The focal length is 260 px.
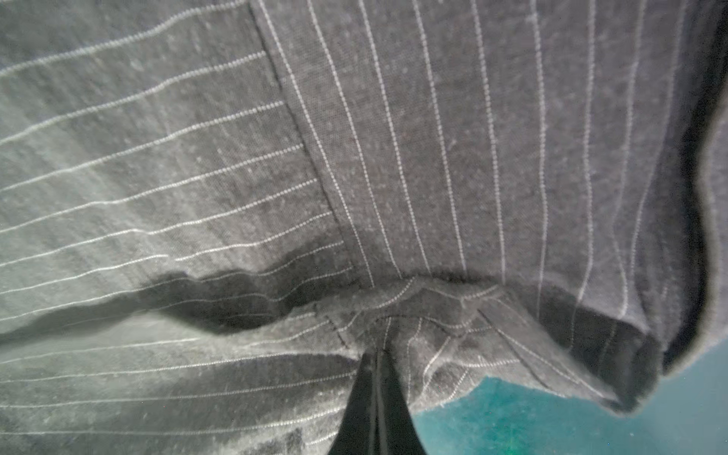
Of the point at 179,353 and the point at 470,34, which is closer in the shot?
the point at 470,34

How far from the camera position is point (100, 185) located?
0.273 feet

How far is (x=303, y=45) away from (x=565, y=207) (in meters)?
0.090

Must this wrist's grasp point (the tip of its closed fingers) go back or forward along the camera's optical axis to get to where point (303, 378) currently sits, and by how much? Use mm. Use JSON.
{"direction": "forward", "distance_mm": 20}

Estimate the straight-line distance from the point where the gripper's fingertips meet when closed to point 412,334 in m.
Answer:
0.021

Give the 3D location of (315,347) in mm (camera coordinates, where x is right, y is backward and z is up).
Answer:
(-23, -107, -50)

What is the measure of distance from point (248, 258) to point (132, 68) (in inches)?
2.45

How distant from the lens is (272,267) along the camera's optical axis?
0.332 ft

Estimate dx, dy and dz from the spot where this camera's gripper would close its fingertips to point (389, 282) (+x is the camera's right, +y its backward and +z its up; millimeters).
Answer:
(9, -10, 27)

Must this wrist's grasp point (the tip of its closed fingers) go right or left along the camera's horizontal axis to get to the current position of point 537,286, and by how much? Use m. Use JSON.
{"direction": "right", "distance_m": 0.065}

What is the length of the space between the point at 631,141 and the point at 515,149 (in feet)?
0.101

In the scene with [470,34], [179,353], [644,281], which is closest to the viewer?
[470,34]

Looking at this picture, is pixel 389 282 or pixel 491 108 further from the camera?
pixel 389 282

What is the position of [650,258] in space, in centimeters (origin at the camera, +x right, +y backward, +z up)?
(9.2, -8.3, -1.2)

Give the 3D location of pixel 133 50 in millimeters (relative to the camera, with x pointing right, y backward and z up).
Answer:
(-64, -69, 43)

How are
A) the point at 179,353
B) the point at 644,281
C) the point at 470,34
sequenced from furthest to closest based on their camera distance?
the point at 179,353
the point at 644,281
the point at 470,34

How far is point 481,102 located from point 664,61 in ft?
0.145

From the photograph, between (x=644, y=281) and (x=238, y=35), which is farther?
(x=644, y=281)

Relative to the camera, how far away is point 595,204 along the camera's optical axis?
8.0cm

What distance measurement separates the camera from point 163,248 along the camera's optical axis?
9.6 cm

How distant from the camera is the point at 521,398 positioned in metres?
0.129

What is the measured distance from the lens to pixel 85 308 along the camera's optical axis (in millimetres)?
109

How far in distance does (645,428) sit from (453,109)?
0.188 metres

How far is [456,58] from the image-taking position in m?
0.067

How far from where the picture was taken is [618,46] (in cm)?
6.4

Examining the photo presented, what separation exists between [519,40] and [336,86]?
4.8 centimetres

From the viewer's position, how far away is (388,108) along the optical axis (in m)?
0.074
